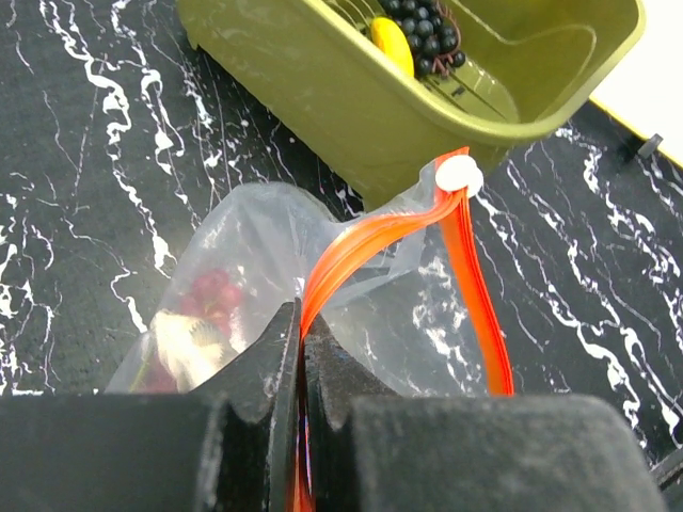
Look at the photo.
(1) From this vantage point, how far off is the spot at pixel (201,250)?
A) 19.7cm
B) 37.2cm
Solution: B
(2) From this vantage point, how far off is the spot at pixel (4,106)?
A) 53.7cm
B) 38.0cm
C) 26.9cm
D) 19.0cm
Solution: B
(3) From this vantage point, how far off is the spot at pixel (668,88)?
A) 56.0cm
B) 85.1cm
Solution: A
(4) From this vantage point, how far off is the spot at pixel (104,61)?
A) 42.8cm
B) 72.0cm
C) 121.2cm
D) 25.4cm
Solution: A
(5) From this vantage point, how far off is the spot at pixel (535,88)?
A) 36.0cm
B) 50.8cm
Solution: B
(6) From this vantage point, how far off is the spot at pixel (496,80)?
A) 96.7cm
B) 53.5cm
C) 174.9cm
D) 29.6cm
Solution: B
